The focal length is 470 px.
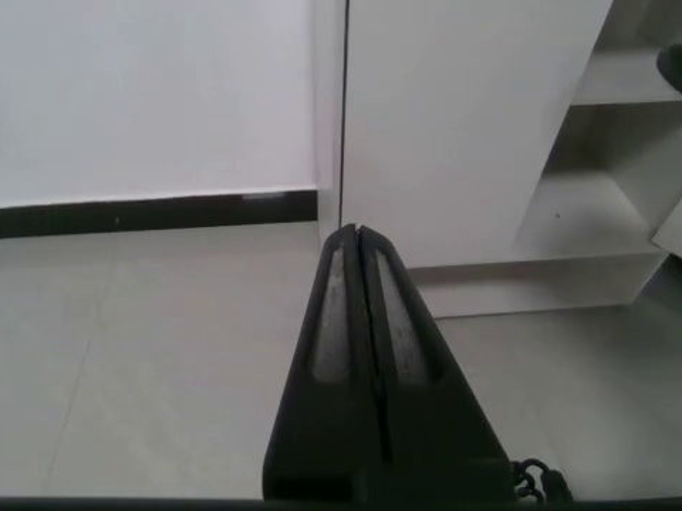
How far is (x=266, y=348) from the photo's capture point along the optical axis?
2.561 ft

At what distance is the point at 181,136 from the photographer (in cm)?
83.6

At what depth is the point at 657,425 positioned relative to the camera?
0.730 metres

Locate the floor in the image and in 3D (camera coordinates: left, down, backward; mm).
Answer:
(80,398), at (410, 224, -700)

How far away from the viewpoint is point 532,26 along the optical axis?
49.3 centimetres

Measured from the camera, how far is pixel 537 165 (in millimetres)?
621

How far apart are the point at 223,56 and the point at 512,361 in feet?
2.304

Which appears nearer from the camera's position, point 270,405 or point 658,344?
point 270,405

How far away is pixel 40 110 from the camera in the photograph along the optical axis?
2.516ft

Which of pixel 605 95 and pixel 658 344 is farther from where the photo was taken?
pixel 658 344

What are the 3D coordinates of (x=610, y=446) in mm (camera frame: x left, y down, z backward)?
(-401, 286, -703)

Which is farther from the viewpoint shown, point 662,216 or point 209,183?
point 209,183

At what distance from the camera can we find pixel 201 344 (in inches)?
30.70

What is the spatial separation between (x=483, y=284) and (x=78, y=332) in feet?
2.365

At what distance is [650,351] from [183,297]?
834mm

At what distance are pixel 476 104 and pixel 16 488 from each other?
763mm

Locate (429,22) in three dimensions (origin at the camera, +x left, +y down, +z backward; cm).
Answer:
(-8.8, -23.6, -47.3)

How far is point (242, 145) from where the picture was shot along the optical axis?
0.865 meters
